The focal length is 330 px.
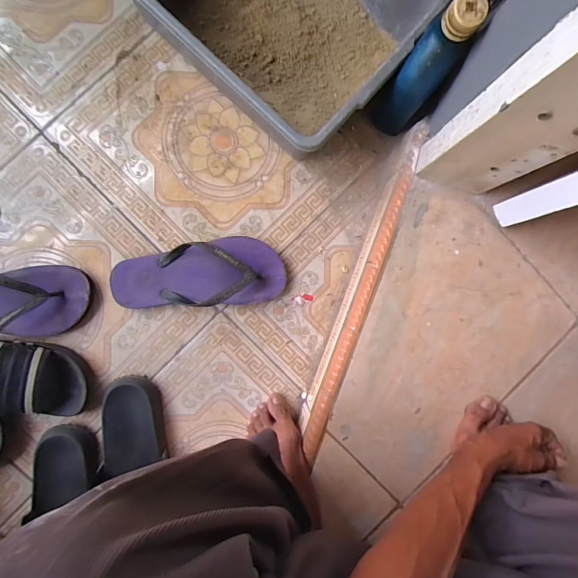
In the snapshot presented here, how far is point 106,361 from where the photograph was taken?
53.5 cm

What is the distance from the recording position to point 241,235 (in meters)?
0.540

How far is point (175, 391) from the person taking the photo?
54.3cm

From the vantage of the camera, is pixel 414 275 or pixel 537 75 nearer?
pixel 537 75

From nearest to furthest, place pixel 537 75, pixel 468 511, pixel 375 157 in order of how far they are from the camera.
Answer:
pixel 537 75, pixel 468 511, pixel 375 157

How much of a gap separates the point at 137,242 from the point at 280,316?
0.871ft

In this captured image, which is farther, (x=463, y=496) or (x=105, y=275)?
(x=105, y=275)

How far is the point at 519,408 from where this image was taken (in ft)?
1.661

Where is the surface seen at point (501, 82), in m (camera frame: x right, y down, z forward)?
(0.210, -0.203, 0.323)

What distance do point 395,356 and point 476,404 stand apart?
0.139 metres

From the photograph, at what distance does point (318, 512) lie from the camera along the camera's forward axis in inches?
18.36

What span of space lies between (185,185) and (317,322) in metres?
0.314

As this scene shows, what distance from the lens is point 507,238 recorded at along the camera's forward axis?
506 mm

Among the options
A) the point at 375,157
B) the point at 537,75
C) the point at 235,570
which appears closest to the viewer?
the point at 235,570

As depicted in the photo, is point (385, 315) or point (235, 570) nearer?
point (235, 570)

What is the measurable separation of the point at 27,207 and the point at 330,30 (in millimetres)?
575

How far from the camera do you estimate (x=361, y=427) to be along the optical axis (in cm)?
49.1

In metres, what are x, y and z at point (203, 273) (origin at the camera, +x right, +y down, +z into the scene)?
(-0.138, -0.025, 0.528)

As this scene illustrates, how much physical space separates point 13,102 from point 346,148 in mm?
541

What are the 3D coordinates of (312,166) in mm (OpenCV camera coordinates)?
(39, -207, 552)

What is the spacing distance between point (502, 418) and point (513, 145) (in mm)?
379

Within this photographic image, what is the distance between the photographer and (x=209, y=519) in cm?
17.0

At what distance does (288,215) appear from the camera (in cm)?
55.0
